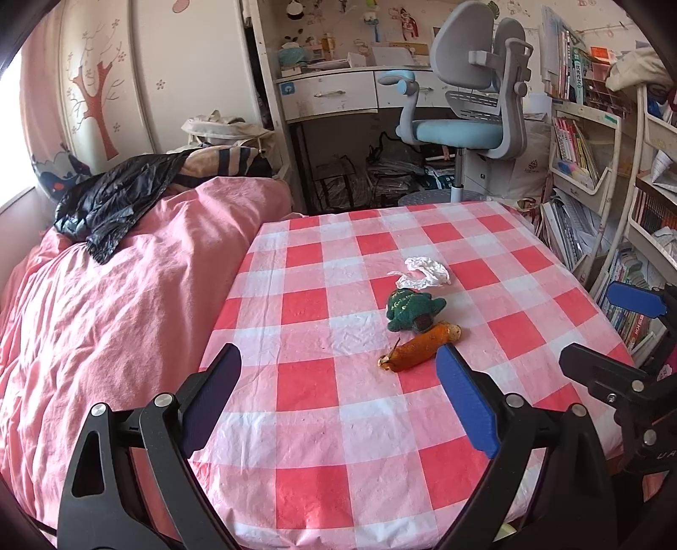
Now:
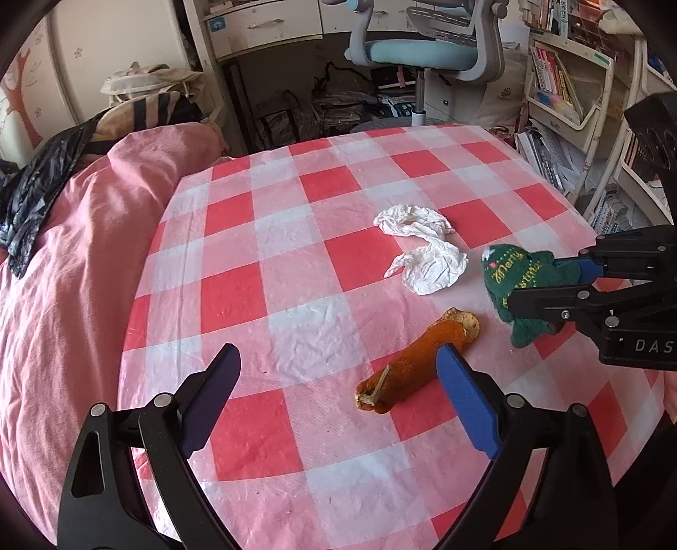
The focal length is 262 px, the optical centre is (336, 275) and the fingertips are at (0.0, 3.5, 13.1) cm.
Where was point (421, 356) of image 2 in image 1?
[420, 342]
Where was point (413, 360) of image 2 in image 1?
[414, 343]
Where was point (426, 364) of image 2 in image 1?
[423, 348]
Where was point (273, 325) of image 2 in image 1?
[332, 324]
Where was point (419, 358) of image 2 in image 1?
[418, 343]
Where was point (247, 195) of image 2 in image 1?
[318, 245]
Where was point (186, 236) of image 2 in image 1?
[271, 265]
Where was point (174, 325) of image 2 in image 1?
[260, 318]
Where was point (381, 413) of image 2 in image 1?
[392, 372]
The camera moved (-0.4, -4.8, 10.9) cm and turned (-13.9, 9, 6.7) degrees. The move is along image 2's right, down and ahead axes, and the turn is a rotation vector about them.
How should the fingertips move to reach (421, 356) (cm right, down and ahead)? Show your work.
Match in image 1: (420, 342)
Lens distortion: small
Corrected for the turn = (420, 342) rotated by (13.9, -9, -6.7) degrees = (378, 269)
Shift in y = 269 − 356 = -87 px
Pixels from centre = 269 − 275 = -6 px
Depth = (focal length × move down − pixels from centre × move ahead) ÷ shift = (262 × (-4.8) − (-6) × 10.9) ÷ (-87) = (-1257.6 − (-65.4)) ÷ (-87) = -1192.2 ÷ (-87) = 13.7 cm
Right of the camera ≈ 4.8 cm
Down from the camera ≈ 4.6 cm
From the fingertips = (right, down, depth) − fingertips = (4.8, 4.6, 13.7) − (0.0, 3.5, 13.1) = (4.8, 1.1, 0.6) cm
Is that point where the fingertips would close? maybe
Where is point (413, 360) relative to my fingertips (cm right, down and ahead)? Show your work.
Match in image 1: (414, 343)
Lens distortion: small
Corrected for the turn = (414, 343) rotated by (13.9, -9, -6.7) degrees = (373, 270)
Shift in y = 270 − 360 = -90 px
Pixels from centre = 270 − 275 = -5 px
Depth = (focal length × move down − pixels from centre × move ahead) ÷ shift = (262 × (-4.8) − (-5) × 10.9) ÷ (-90) = (-1257.6 − (-54.5)) ÷ (-90) = -1203.1 ÷ (-90) = 13.4 cm
Right of the camera ≈ 4.2 cm
Down from the camera ≈ 4.7 cm
From the fingertips = (right, down, depth) − fingertips = (4.2, 4.7, 13.4) − (0.0, 3.5, 13.1) = (4.2, 1.2, 0.3) cm
Is that point where the fingertips would close? maybe
